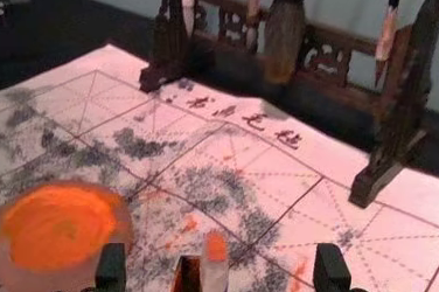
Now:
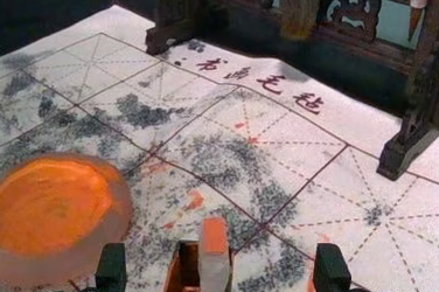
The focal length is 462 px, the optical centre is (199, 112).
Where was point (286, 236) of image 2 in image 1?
[270, 256]
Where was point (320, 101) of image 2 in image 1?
[299, 137]
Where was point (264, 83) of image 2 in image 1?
[249, 120]
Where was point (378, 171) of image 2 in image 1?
[350, 199]
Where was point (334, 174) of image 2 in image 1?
[311, 202]
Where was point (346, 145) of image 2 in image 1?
[321, 177]
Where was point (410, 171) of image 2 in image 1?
[377, 200]
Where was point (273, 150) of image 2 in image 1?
[258, 180]
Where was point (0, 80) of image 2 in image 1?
[3, 112]
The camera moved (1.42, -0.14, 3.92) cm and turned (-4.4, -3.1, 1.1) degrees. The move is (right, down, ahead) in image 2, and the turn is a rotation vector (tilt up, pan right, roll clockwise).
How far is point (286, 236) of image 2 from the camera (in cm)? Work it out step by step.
Same point in image 1: (270, 256)
Lens distortion: small
With the camera's turn undone = (270, 256) rotated by (4.4, 3.1, -1.1) degrees = (296, 218)
Disparity in y = 218 - 236 = -18 px
Pixels from centre = 218 - 112 = 106 px
Depth = (focal length × move down - pixels from centre × move ahead) / disparity = (462 × (-0.14) - 106 × 3.92) / (-18) = (-64.68 - 415.52) / (-18) = -480.2 / (-18) = 26.7 cm
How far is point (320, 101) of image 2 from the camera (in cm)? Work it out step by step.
Same point in image 1: (299, 137)
Lens distortion: small
With the camera's turn undone = (299, 137) rotated by (4.4, 3.1, -1.1) degrees = (326, 99)
Disparity in x = 326 - 320 = 6 px, too small to triangulate
Estimated depth ≈ 36.2 cm
